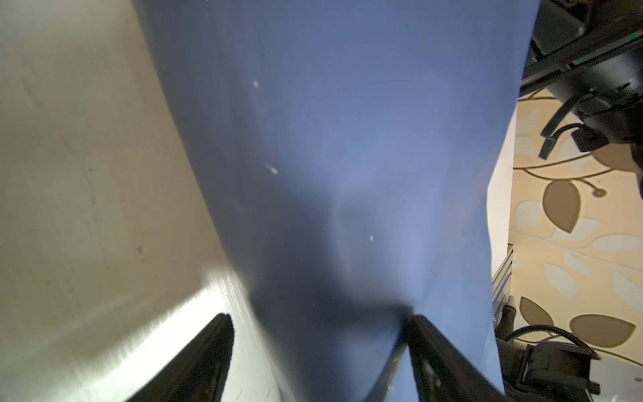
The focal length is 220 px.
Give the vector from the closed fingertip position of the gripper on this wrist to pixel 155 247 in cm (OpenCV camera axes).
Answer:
(-7.1, -3.2, 0.1)

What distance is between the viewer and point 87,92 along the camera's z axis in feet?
0.259

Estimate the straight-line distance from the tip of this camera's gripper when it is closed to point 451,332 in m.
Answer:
0.076

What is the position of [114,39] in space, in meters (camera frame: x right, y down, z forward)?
(-0.075, -0.055, 0.082)

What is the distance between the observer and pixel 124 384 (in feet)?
0.309

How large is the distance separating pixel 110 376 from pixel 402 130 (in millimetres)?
141

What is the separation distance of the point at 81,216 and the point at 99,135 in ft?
0.093

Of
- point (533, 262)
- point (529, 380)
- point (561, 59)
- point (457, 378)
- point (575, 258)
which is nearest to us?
point (457, 378)

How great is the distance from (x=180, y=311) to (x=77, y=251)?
0.045 m

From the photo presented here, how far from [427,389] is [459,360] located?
2.2cm

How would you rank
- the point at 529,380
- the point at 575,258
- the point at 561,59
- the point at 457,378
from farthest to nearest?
the point at 575,258 → the point at 529,380 → the point at 561,59 → the point at 457,378

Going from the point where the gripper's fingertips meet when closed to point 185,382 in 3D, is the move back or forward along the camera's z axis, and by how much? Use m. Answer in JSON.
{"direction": "back", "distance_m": 0.031}

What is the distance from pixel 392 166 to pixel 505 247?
1.989ft

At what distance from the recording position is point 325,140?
0.170 feet

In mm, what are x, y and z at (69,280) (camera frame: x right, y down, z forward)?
(-91, 27, 81)

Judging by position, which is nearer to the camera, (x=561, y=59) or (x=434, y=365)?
(x=434, y=365)

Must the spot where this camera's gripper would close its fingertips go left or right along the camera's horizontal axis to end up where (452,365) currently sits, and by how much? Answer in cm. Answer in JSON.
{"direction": "right", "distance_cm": 3.9}

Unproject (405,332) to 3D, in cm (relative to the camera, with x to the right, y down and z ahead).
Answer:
(3.7, 5.3, 9.6)

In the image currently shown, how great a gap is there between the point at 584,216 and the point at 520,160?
15.6cm

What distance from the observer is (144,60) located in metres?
0.088

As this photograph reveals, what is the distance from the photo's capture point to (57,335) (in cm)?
8.1

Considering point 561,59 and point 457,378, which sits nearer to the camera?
point 457,378

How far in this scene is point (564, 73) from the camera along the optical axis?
7.21 inches

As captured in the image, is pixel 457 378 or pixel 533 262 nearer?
pixel 457 378

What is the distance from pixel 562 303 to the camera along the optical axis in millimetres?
527

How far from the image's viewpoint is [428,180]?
2.88 inches

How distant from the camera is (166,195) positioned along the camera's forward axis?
97 mm
